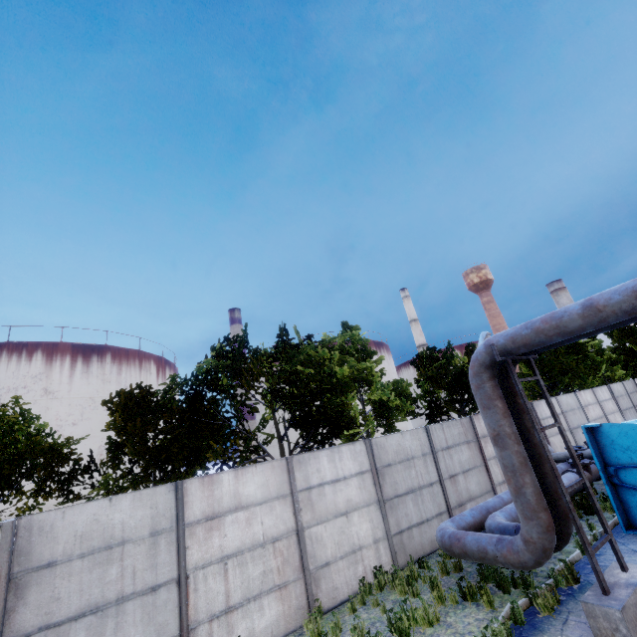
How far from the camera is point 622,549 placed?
26.2 feet

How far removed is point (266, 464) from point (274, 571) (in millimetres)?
2404

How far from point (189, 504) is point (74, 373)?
2636 inches

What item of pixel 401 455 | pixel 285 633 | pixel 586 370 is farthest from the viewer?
pixel 586 370

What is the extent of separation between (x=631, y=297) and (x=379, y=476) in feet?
26.4

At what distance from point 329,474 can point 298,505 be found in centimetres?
132

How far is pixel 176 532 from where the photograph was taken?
23.3 feet

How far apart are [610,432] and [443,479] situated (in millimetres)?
5233

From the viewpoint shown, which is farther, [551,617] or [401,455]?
[401,455]

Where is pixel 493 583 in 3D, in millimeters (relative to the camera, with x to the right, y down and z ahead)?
(4214, 6399, 7684)

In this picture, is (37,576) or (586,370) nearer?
(37,576)

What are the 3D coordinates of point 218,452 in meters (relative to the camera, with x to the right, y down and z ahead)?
(-3.60, 4.82, 11.47)

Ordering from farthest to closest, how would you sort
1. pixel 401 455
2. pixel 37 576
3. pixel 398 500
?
pixel 401 455 > pixel 398 500 > pixel 37 576

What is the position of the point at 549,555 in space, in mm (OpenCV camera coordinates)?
(4464, 4580, 6145)

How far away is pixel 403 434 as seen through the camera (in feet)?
37.4

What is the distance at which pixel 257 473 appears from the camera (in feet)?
27.8

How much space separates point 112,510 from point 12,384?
66840 millimetres

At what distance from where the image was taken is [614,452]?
889 centimetres

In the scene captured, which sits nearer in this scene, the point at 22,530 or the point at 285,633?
the point at 22,530

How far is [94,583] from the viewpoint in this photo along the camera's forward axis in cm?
614

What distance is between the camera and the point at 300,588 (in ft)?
25.9

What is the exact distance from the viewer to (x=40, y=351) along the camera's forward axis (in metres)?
57.3

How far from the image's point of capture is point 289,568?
7941 mm
